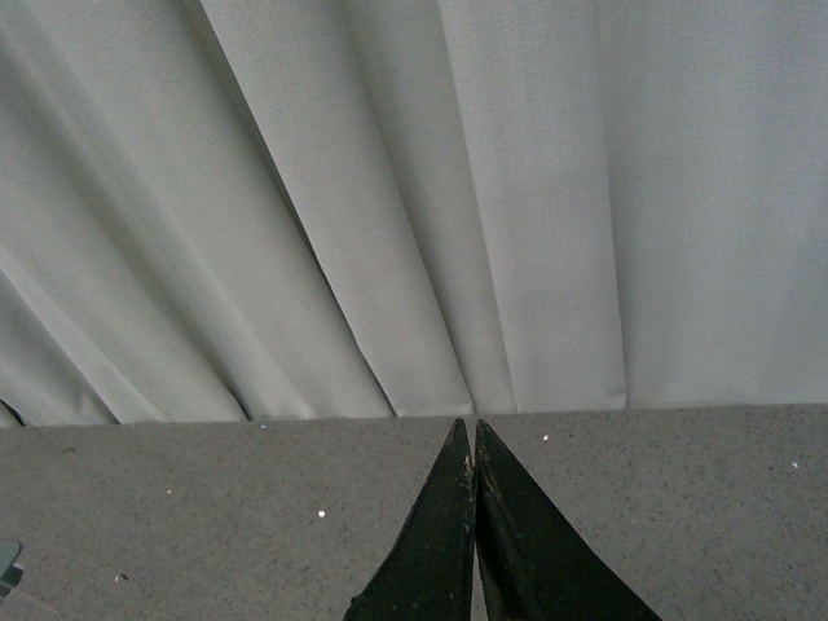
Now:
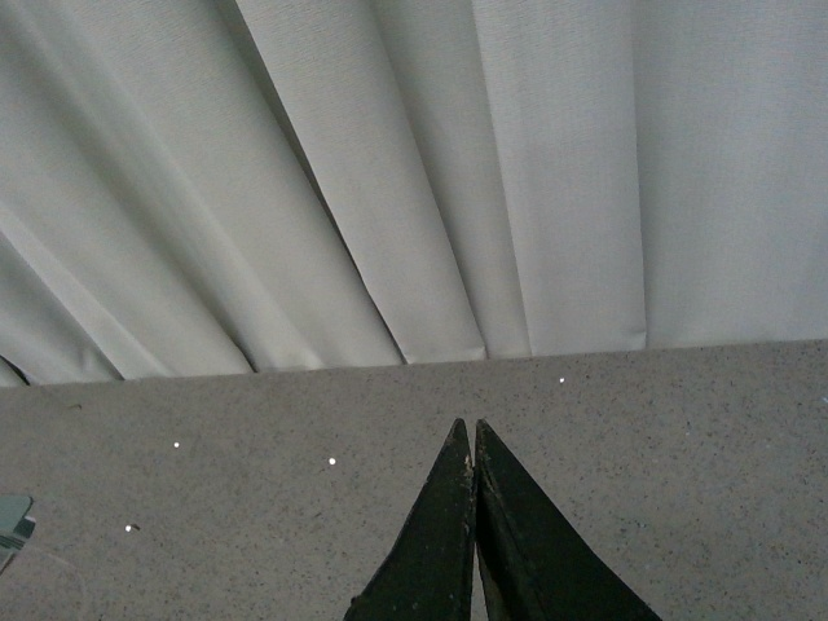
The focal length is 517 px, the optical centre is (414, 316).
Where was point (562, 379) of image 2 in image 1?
[545, 437]
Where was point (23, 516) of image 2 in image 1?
[11, 563]
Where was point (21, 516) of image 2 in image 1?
[9, 563]
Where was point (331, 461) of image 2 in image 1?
[321, 513]
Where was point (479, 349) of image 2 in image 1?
[466, 405]
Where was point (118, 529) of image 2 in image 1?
[106, 579]
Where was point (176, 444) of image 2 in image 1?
[169, 491]
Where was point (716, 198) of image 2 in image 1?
[687, 272]
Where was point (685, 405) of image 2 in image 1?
[662, 466]
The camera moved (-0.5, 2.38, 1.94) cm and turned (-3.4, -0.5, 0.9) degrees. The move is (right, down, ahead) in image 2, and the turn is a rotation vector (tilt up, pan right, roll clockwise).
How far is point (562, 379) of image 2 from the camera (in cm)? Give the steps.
Same point in image 1: (545, 437)
Lens distortion: small
Corrected for the turn = (545, 437) rotated by (3.4, 0.5, -0.9) degrees = (550, 403)
Disparity in y = 403 − 379 = 24 px
Pixels from centre = 403 − 316 = 87 px
Depth = (focal length × move down − pixels from centre × move ahead) ÷ disparity = (517 × 2.38 − 87 × 1.94) ÷ 24 = (1230.46 − 168.78) ÷ 24 = 1061.68 ÷ 24 = 44.2 cm
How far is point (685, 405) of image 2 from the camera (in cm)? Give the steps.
Same point in image 1: (662, 466)
Lens distortion: small
Corrected for the turn = (662, 466) rotated by (3.4, 0.5, -0.9) degrees = (666, 430)
Disparity in y = 430 − 405 = 25 px
Pixels from centre = 430 − 316 = 114 px
Depth = (focal length × move down − pixels from centre × move ahead) ÷ disparity = (517 × 2.38 − 114 × 1.94) ÷ 25 = (1230.46 − 221.16) ÷ 25 = 1009.3 ÷ 25 = 40.4 cm
